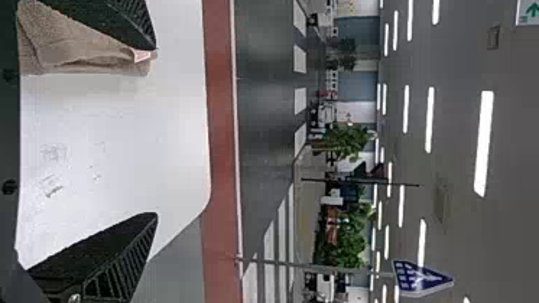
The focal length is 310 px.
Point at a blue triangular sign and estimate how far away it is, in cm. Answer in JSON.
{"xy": [421, 280], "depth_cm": 272.5}
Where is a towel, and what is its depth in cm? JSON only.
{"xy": [64, 48], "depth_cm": 24.3}
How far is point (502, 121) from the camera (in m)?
3.30
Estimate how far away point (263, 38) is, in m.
4.27
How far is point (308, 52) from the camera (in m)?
8.82
